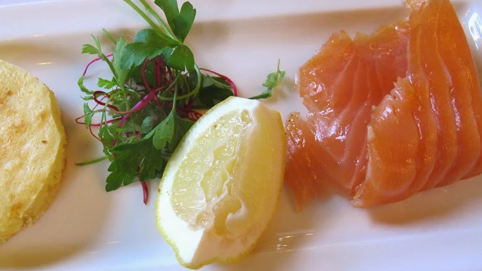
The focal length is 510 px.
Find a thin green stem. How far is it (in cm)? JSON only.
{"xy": [151, 11], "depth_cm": 20.9}
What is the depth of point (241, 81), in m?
0.216
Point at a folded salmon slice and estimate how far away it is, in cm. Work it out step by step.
Location: (391, 110)
Edges: (288, 184), (471, 54)
Size in pixels = √((471 - 288)² + (184 - 54)²) = 224 px
Real size ≈ 8.3 cm
Distance from the camera = focal length · real size / size in pixels = 510 · 8.3 / 224 = 18.9 cm
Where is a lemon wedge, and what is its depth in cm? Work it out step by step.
Location: (223, 183)
Edges: (186, 266), (258, 102)
Size in pixels = √((258 - 186)² + (266 - 102)²) = 179 px
Real size ≈ 6.2 cm
Distance from the camera = focal length · real size / size in pixels = 510 · 6.2 / 179 = 17.7 cm
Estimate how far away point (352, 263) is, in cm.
17.8
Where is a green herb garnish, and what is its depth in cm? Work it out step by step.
Location: (150, 92)
Edges: (110, 190), (188, 1)
Size in pixels = √((188 - 110)² + (190 - 1)²) = 204 px
Real size ≈ 8.0 cm
Distance from the camera = focal length · real size / size in pixels = 510 · 8.0 / 204 = 20.0 cm
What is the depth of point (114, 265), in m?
0.187
